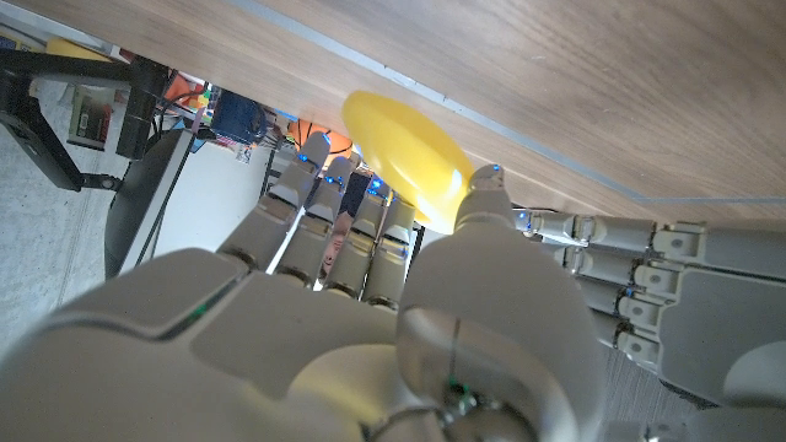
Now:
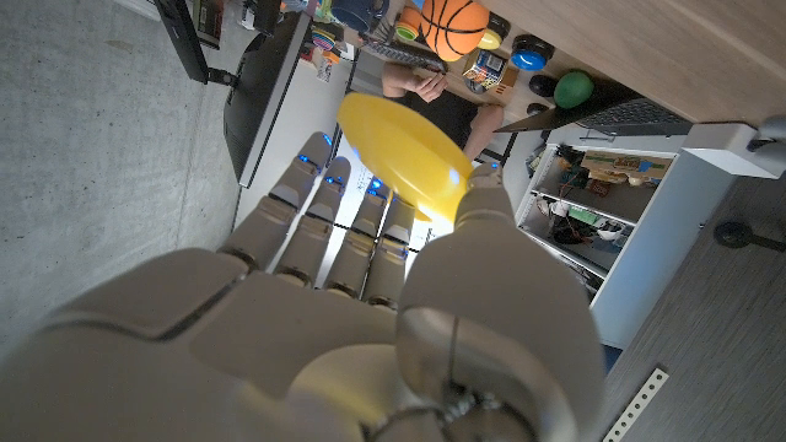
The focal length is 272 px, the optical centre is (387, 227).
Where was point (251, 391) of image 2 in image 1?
on the gripper
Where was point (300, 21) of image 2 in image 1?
[181, 137]
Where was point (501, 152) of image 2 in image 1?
hidden
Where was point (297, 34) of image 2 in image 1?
[179, 146]
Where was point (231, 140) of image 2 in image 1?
[105, 250]
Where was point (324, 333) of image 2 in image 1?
on the gripper
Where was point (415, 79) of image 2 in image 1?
hidden
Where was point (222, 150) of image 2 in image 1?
hidden
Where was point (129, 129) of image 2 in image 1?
out of view
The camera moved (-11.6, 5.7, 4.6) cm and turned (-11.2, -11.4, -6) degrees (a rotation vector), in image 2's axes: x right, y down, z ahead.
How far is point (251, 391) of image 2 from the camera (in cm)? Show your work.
In image 1: it moves with the camera, so can't triangulate
Depth by eye ≈ 5.0 cm
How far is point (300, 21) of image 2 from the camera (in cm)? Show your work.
In image 1: (181, 137)
Lens distortion: small, but non-square pixels can throw off triangulation
Depth by eye ≈ 55.7 cm
